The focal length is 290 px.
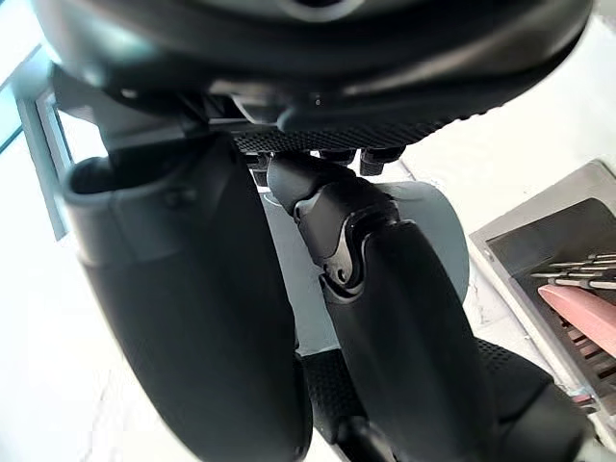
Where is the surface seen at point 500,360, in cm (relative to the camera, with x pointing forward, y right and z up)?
(9.4, 6.0, -4.1)

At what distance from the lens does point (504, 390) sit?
0.083 meters

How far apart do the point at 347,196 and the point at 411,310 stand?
34 mm

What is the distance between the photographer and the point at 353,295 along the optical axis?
8.1cm

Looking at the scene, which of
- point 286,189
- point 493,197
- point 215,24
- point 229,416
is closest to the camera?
point 215,24

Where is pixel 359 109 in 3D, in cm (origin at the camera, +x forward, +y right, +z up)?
(5.5, 0.9, 2.4)

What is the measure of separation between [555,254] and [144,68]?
582 millimetres

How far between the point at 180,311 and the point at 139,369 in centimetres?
1.5

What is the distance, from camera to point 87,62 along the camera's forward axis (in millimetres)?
44

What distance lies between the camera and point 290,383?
0.071 meters

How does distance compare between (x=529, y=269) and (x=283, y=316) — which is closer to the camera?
(x=283, y=316)

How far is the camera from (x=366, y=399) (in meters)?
0.086

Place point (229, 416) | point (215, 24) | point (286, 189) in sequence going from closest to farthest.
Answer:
point (215, 24)
point (229, 416)
point (286, 189)

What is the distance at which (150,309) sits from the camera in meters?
0.051

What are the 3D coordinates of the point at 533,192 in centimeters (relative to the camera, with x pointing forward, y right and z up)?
(28.9, 21.9, 4.1)

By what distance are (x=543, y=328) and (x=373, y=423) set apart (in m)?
0.547

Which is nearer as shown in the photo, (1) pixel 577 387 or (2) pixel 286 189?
(2) pixel 286 189

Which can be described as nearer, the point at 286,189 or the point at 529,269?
the point at 286,189

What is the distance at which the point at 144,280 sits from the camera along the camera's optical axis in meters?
0.050

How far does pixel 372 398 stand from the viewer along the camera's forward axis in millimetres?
83

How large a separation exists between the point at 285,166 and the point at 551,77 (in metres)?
0.205

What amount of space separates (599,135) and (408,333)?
0.692ft

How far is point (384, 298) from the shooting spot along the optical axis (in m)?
0.073
